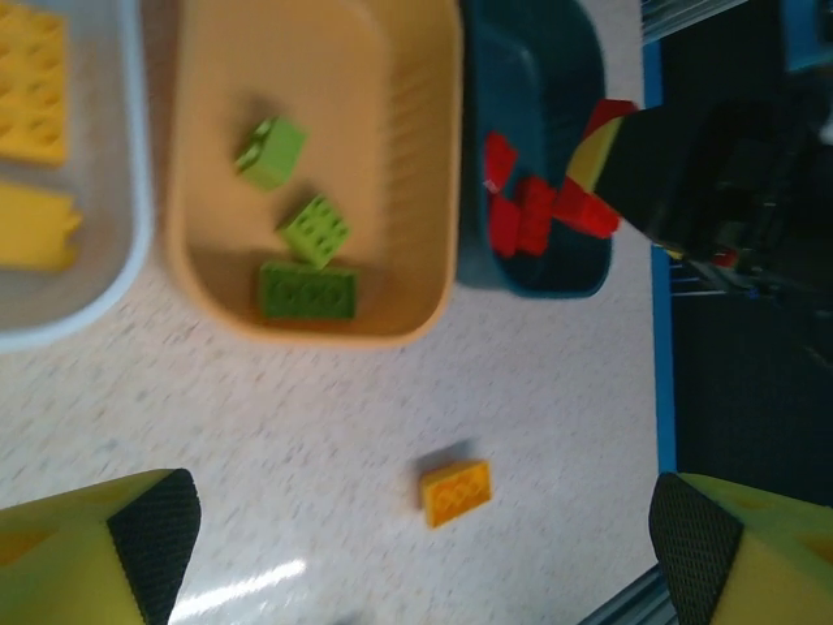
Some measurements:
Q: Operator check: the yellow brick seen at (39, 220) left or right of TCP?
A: left
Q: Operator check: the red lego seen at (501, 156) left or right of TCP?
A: right
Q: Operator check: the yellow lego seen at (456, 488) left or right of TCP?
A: right
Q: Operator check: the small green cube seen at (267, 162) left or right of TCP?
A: left
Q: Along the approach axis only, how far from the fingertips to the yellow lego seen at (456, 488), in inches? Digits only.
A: 8.1
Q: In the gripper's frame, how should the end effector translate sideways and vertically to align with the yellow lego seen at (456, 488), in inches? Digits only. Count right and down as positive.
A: 0.9, 8.3
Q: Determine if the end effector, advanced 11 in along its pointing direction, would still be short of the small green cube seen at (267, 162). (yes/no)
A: No
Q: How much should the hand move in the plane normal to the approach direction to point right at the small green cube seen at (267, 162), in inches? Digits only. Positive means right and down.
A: -3.3, -0.9
